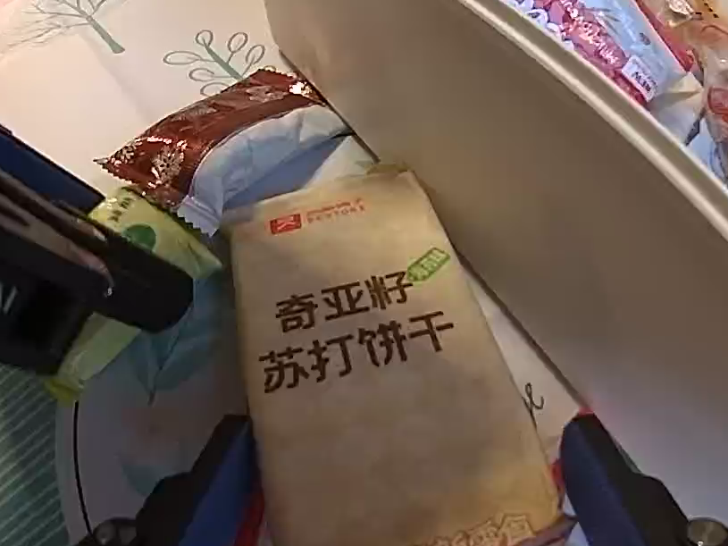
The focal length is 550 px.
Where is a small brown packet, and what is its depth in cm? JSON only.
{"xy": [409, 489], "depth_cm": 10.9}
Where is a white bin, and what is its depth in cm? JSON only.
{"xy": [677, 319], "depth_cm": 9.3}
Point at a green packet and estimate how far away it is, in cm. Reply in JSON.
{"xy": [127, 214], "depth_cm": 15.1}
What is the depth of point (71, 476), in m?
0.13
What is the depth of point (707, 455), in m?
0.10
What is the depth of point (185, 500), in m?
0.09
